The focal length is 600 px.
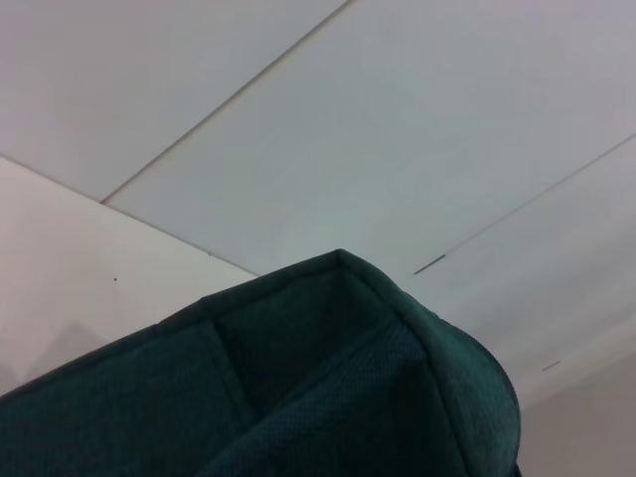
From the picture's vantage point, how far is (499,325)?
38.08 inches

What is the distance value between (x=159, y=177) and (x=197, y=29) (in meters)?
0.126

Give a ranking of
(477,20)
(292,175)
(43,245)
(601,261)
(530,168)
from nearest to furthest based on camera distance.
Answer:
(43,245), (477,20), (292,175), (530,168), (601,261)

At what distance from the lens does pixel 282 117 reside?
1.435 ft

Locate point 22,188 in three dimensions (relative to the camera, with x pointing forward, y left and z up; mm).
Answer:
(383, 181, 33)

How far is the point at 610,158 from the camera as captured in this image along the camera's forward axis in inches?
25.56

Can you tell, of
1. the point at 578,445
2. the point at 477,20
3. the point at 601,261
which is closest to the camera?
the point at 477,20

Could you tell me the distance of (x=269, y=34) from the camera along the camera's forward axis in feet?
1.237

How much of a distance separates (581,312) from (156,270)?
2.764 ft

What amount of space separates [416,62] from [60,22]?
23.9 cm

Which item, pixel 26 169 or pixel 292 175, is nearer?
pixel 26 169

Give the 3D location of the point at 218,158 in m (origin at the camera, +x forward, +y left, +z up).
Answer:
(0.449, 0.070, 0.062)

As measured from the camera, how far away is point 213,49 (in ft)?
1.219

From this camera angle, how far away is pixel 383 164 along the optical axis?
20.54 inches

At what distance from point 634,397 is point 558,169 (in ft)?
3.664

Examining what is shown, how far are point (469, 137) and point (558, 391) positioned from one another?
1.233m

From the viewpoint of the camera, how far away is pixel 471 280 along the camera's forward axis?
0.785m

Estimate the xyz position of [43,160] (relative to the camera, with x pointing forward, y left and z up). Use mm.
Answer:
(397, 175, 53)

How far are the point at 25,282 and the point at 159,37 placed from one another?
159 millimetres

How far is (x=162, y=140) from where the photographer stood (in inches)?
16.43

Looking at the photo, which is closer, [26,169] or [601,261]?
[26,169]

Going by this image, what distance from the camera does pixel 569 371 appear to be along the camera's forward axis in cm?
140.8

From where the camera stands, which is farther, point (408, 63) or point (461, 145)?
point (461, 145)
